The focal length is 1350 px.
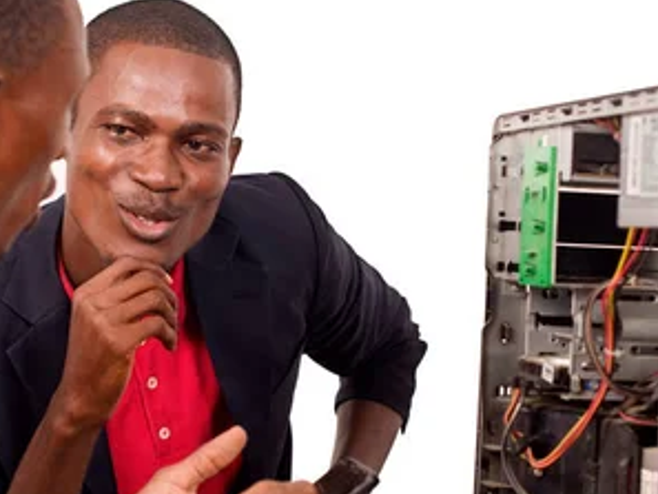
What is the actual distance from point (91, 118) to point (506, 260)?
1.90 ft

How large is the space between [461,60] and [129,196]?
1.58m

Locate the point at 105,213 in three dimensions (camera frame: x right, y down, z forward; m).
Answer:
(-0.30, -0.04, 1.80)

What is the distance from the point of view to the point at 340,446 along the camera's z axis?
2.14 m

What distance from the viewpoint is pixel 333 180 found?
3.22 m

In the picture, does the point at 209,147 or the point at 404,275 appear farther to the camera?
the point at 404,275

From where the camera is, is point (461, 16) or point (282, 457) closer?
point (282, 457)

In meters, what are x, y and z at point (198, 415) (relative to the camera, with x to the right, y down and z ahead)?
(-0.19, 0.24, 1.92)

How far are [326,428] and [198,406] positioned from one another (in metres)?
1.35

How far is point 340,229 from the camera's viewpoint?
3220mm

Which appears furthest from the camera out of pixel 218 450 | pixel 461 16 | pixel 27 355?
pixel 461 16

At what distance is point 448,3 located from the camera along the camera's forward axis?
3.19m

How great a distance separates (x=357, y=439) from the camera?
211 centimetres

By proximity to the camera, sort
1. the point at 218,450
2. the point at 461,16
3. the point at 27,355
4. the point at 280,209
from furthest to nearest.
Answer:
the point at 461,16 > the point at 280,209 > the point at 27,355 > the point at 218,450

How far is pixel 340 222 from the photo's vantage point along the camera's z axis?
3223mm

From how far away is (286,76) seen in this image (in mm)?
3230

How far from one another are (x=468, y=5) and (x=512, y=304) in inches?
67.5

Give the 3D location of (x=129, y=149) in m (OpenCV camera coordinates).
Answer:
(-0.26, -0.13, 1.78)

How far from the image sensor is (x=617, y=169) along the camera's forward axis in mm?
1526

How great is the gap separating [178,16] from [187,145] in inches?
7.5

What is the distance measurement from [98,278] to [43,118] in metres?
0.56

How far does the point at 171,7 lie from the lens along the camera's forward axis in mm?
1875

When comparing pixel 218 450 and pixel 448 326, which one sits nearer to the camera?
pixel 218 450
